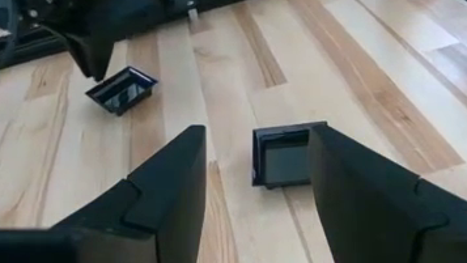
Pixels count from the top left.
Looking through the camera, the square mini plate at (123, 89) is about 47.2 cm away.
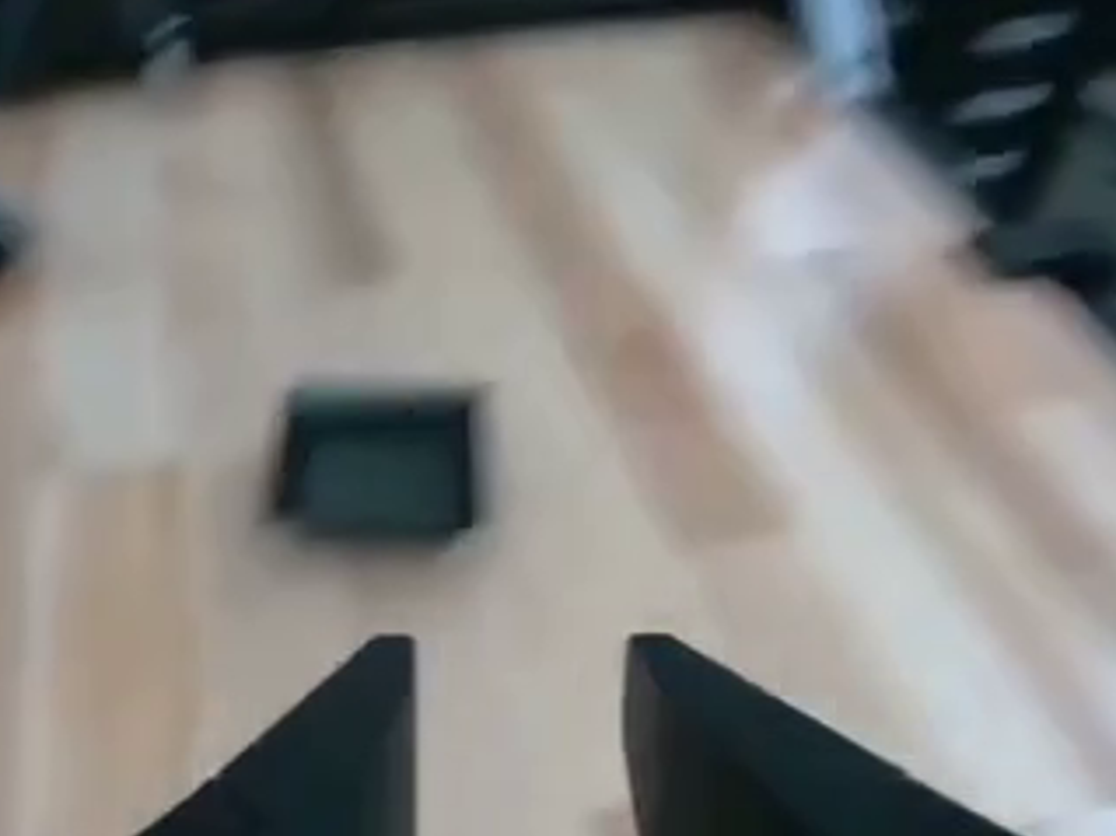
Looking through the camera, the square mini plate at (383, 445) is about 35.1 cm away.
